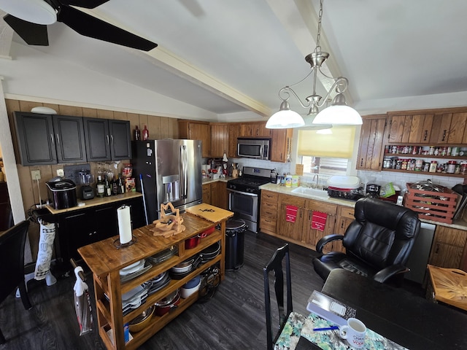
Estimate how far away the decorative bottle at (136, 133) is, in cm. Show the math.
Endpoints: (136, 125), (137, 140)
Physical size ≈ 27.5 cm
Apparent size = sqrt((137 - 136)^2 + (140 - 125)^2) = 15 px
Focal length ≈ 190 px
Distance = focal length * physical size / apparent size = 190 * 27.5 / 15 = 348.3 cm
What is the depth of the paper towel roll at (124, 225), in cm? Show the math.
Endpoints: (123, 205), (126, 243)
Physical size ≈ 32.1 cm
Apparent size = sqrt((126 - 123)^2 + (243 - 205)^2) = 38 px
Distance = focal length * physical size / apparent size = 190 * 32.1 / 38 = 160.5 cm
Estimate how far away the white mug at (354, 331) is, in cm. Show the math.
Endpoints: (354, 317), (354, 348)
Physical size ≈ 16.3 cm
Apparent size = 348 - 317 = 31 px
Distance = focal length * physical size / apparent size = 190 * 16.3 / 31 = 99.9 cm
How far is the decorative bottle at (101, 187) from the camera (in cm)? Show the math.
Endpoints: (100, 175), (101, 197)
Physical size ≈ 35.2 cm
Apparent size = sqrt((101 - 100)^2 + (197 - 175)^2) = 22 px
Distance = focal length * physical size / apparent size = 190 * 35.2 / 22 = 304.0 cm
